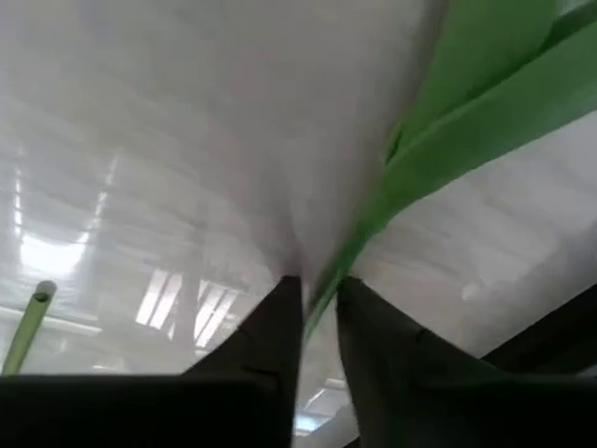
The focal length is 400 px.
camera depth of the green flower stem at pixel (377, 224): 3.6 in
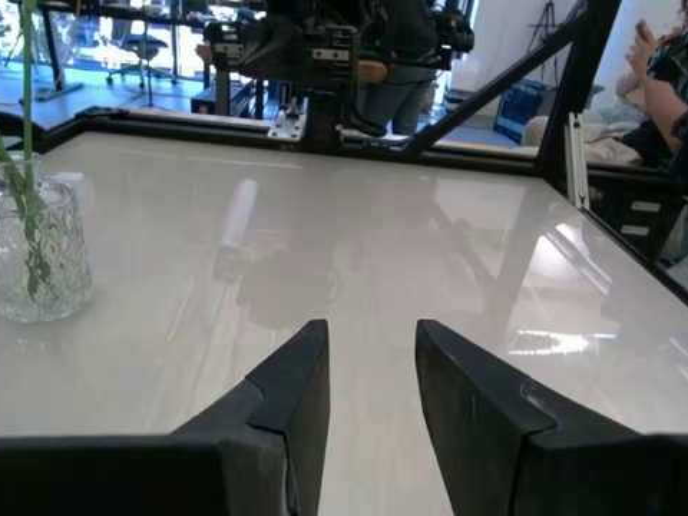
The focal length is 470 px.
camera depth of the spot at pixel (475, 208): 24.4 in
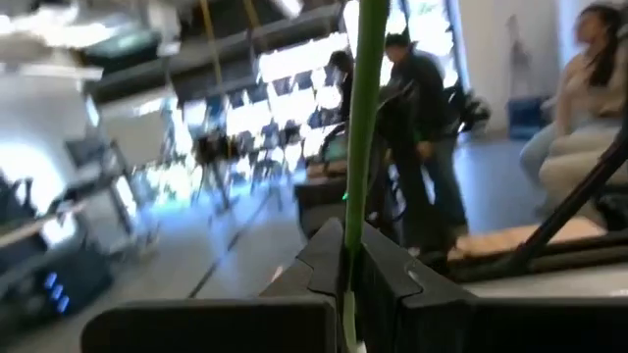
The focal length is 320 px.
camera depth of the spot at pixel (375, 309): 2.9 in
